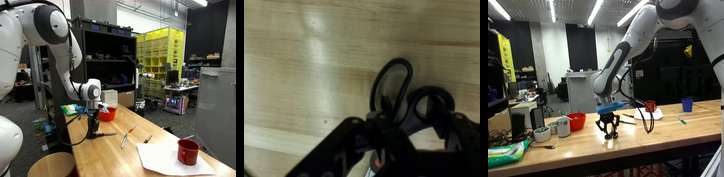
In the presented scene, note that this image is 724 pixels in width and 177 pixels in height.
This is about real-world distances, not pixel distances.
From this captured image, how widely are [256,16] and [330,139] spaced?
0.508ft

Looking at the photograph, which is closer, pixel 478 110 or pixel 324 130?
pixel 478 110

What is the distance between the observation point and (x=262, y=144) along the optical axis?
0.711 ft

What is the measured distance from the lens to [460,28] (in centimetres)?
14.7

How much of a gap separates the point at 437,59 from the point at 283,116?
16.8cm

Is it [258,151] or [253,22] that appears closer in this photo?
[253,22]

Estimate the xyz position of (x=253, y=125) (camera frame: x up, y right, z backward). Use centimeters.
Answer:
(-4.2, -12.1, -21.3)

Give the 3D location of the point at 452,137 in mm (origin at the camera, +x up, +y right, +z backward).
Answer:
(-30, 56, -107)

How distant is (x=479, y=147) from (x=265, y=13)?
0.674ft

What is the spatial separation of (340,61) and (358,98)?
0.134 feet

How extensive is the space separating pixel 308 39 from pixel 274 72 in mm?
51

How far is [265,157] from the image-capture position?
0.722ft

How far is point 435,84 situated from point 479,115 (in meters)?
0.050

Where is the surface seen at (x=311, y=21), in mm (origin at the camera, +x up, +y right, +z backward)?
(62, -47, -174)

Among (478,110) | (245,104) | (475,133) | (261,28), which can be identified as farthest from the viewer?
(245,104)

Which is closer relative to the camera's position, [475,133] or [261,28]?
[475,133]

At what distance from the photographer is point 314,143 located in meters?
0.202

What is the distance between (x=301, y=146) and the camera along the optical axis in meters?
0.206

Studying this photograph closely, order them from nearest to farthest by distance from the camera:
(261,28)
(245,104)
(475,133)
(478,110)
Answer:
(475,133) → (478,110) → (261,28) → (245,104)

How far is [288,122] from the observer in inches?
7.99

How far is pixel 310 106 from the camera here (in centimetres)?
19.3

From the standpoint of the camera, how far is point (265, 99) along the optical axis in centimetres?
20.3

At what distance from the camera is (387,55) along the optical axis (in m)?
0.165
